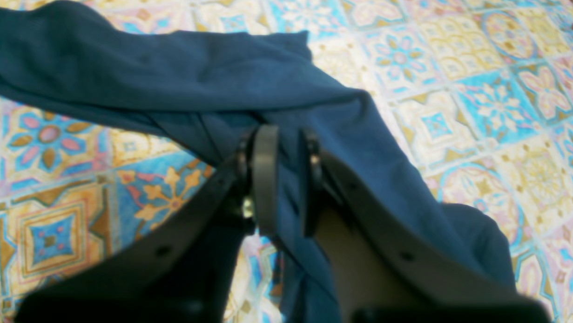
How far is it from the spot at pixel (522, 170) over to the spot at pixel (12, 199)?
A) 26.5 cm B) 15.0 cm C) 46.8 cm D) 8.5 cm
C)

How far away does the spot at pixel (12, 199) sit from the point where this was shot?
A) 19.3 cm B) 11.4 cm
A)

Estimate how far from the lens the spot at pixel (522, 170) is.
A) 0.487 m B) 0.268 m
B)

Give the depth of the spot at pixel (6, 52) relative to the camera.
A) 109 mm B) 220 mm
B)

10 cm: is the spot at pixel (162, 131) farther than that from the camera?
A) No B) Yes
B)

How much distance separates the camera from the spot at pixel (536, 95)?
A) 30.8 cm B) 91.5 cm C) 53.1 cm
A)

